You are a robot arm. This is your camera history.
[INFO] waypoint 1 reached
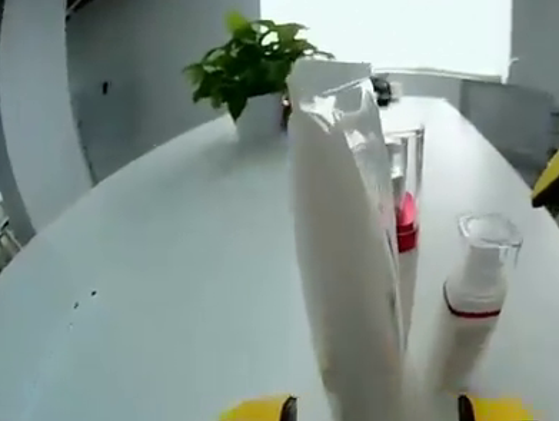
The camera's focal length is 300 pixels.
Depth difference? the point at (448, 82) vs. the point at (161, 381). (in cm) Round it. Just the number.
148
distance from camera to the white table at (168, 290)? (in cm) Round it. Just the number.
31
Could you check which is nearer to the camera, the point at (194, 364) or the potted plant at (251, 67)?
point at (194, 364)
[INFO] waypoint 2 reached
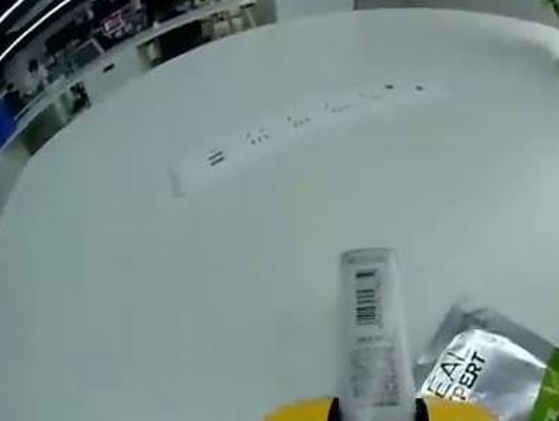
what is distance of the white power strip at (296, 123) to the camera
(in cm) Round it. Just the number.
28
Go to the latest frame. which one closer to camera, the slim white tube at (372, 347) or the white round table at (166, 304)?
slim white tube
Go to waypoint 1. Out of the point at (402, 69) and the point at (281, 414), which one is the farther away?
point at (402, 69)
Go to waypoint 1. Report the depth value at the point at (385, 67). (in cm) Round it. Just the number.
180
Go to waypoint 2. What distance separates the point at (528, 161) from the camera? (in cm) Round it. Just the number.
19
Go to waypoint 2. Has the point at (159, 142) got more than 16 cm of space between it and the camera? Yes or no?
Yes
